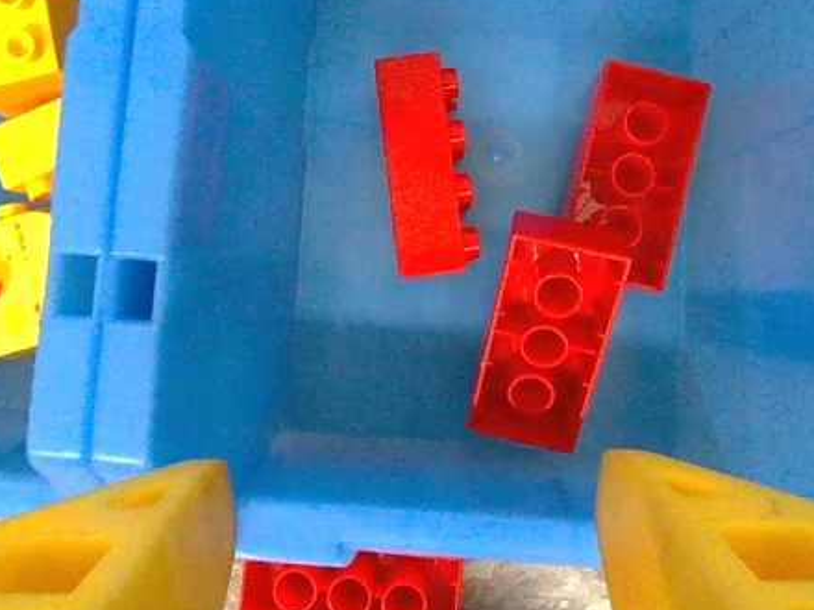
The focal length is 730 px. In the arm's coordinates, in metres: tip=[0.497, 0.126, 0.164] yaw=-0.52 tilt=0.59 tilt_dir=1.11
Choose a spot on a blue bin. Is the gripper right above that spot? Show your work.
Blue bin: at (185, 106)
Spot straight below the gripper: (431, 390)
Error right in the image ≈ -0.042 m
Error up in the image ≈ 0.061 m
Image right, in the arm's axes = (cos(yaw), sin(yaw)) = (cos(-0.52), sin(-0.52)) = (0.868, -0.497)
Image up, in the arm's axes = (-sin(yaw), cos(yaw)) = (0.497, 0.868)
Move = error right · image right + error up · image up = -0.042 · (0.868, -0.497) + 0.061 · (0.497, 0.868) = (-0.006, 0.074) m
New position = tip + move = (0.497, 0.126) + (-0.006, 0.074) = (0.491, 0.200) m
Distance to move = √((-0.006)² + 0.074²) = 0.074 m
Lined up (within 0.02 m)? 0.074 ≥ 0.02, so no
